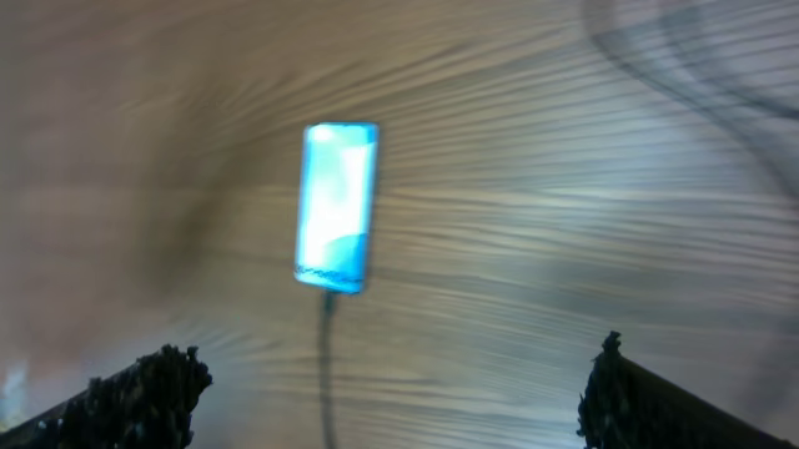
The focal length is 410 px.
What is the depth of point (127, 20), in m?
0.55
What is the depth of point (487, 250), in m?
0.33
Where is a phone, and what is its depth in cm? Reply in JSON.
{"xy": [340, 155], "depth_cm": 38.0}
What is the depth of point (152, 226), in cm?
53.6
